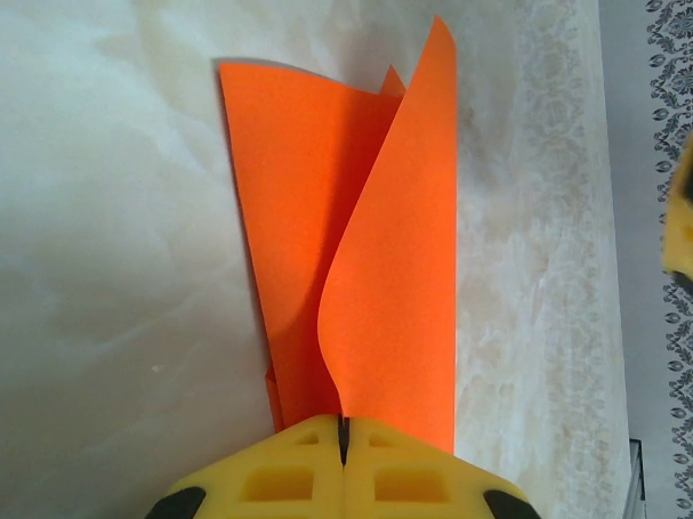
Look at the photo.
**Vertical misalignment, gripper frame, to the paper plane seen at (383,286): how much and which way?**
up 2.5 cm

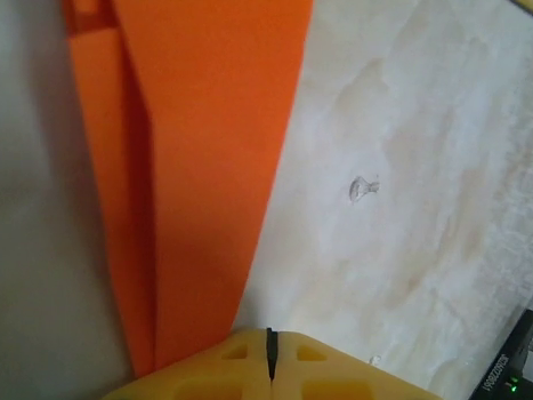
**Vertical misalignment, gripper frame, to the sheet seen at (208,85): how much and which way?**
up 5.8 cm

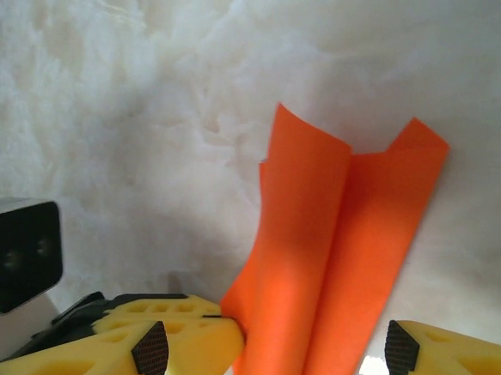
**Vertical misalignment, gripper frame, to the paper seen at (344,240): how much and which way?**
up 0.7 cm

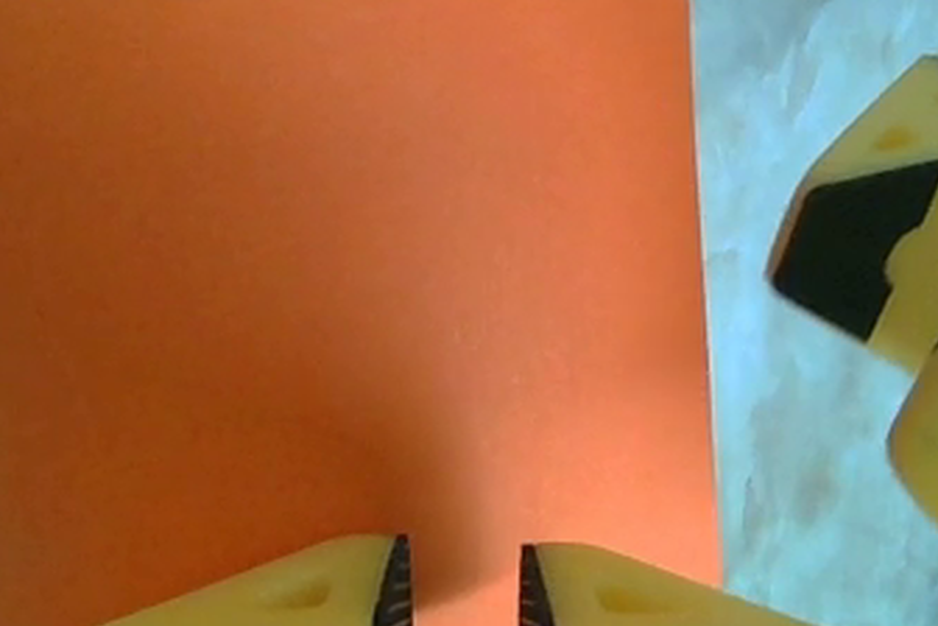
**Vertical misalignment, gripper frame, to the paper seen at (146,71): how much and which way?**
up 4.5 cm

